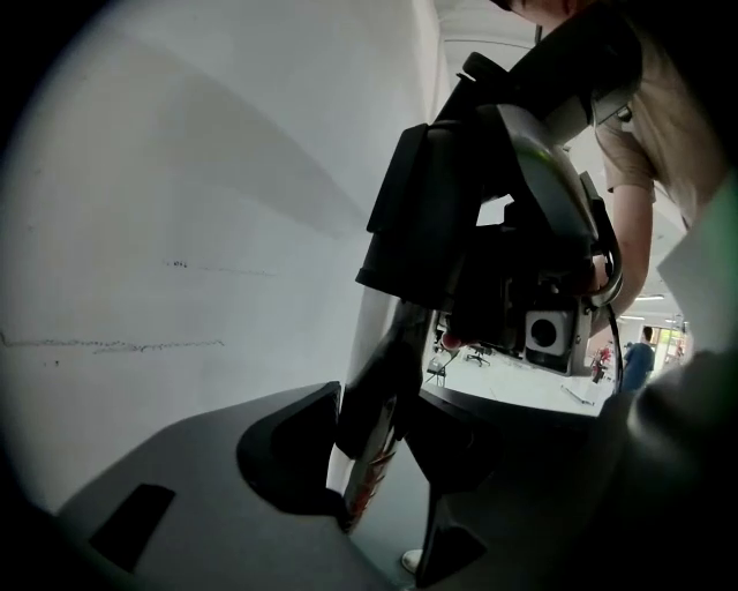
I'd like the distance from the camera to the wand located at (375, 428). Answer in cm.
7 cm

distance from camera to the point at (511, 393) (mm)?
2500 mm

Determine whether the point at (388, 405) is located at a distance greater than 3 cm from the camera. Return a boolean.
true

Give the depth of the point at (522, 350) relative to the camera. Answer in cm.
10 cm

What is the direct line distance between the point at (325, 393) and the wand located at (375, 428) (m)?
0.03 m

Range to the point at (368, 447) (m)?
0.07 m

